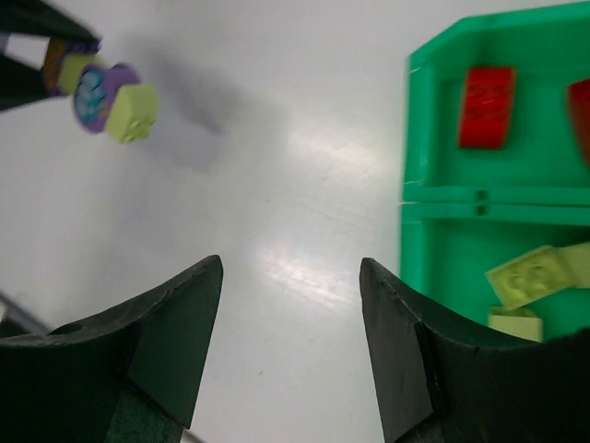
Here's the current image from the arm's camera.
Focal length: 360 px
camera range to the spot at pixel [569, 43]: 23.7 cm.
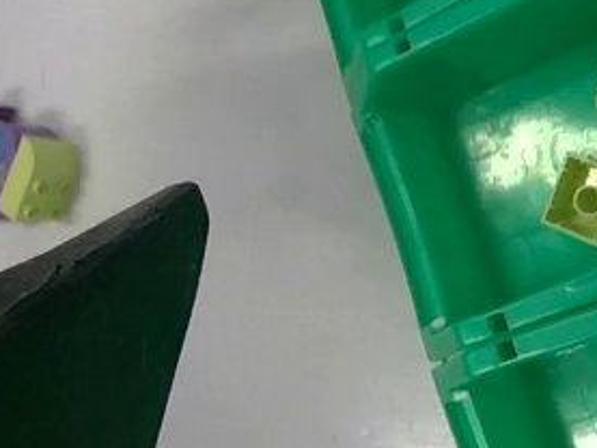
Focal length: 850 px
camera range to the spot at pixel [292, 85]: 45.1 cm.
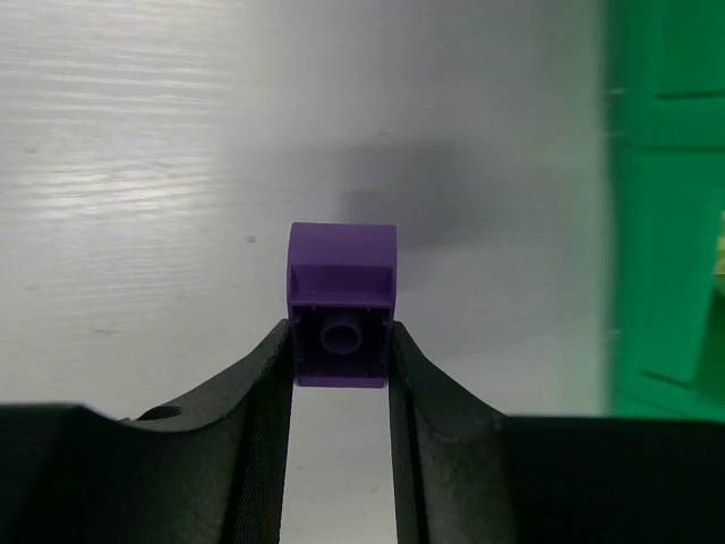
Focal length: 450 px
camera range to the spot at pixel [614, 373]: 21.2 cm.
